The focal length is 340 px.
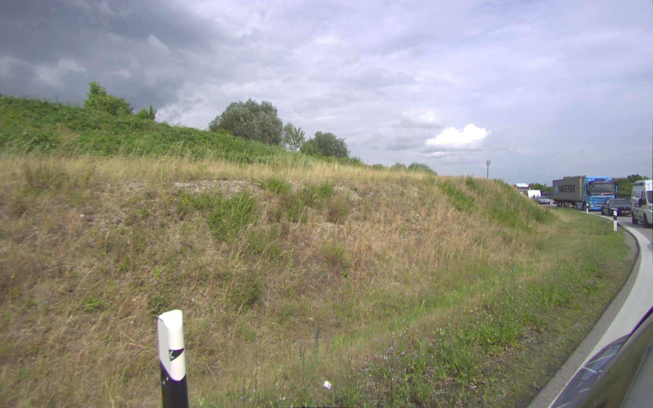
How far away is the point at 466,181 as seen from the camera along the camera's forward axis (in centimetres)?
2055

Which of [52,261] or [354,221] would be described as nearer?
[52,261]

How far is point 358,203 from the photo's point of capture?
9.76m

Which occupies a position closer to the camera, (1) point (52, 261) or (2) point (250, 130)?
(1) point (52, 261)

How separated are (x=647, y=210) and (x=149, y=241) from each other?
2517 cm

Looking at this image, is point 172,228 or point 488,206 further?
point 488,206

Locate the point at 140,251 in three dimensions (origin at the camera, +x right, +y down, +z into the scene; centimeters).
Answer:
(-276, 75, 515)

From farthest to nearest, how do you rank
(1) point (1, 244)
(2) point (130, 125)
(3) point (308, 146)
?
(3) point (308, 146), (2) point (130, 125), (1) point (1, 244)

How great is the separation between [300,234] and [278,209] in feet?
2.45

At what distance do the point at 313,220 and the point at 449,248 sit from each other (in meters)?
4.22

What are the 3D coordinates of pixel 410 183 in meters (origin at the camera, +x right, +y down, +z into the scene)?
(3.65, -0.65, 13.95)

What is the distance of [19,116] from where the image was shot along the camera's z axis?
1589 cm

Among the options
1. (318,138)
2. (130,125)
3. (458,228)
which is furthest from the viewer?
(318,138)

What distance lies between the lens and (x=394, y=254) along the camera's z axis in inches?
307

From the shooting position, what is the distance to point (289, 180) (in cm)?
945

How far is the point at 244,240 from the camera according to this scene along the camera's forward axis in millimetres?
6170

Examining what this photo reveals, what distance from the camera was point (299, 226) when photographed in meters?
7.42

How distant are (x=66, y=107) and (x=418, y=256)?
795 inches

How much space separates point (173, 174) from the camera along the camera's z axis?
742 cm

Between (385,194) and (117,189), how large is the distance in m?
7.64

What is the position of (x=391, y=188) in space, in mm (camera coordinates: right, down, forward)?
(2570, -426, 12448)

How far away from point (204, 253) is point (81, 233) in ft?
5.86

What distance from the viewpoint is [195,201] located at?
6466mm
